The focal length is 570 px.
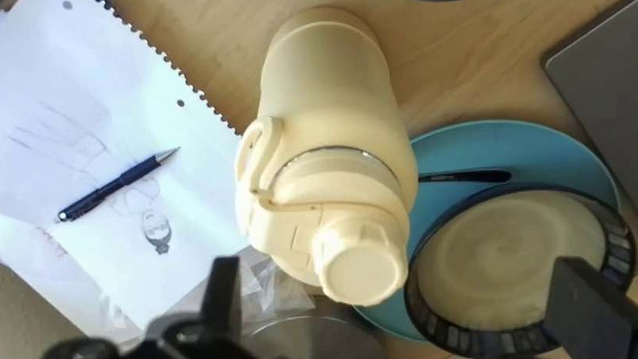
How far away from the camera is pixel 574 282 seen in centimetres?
14.7

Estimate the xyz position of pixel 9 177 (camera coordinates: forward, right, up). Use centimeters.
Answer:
(47.5, -26.5, 0.2)

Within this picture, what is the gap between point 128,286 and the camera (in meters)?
0.549

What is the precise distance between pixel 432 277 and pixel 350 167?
0.325 metres

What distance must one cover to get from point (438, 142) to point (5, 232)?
15.55 inches

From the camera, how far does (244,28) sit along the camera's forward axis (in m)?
0.458

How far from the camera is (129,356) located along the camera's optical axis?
0.111 m

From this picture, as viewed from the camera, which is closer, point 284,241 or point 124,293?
point 284,241

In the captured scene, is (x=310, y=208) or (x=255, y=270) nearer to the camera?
(x=310, y=208)

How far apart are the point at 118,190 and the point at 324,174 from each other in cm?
31.3

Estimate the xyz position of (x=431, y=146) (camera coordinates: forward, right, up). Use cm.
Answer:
(50.8, 9.7, 2.8)

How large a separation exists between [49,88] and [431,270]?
0.374 meters

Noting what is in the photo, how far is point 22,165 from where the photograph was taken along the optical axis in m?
0.476

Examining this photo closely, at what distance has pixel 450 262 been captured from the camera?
0.555 meters

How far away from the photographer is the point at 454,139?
50.6 cm

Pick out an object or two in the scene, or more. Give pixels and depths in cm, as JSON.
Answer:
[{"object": "blue plate", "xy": [507, 136], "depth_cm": 50.3}, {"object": "dark pen", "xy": [118, 186], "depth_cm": 50.2}, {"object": "dark-rimmed bowl", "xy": [620, 250], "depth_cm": 50.7}]

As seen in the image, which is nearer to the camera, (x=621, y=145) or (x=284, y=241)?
(x=284, y=241)

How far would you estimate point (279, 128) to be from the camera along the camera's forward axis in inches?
11.29
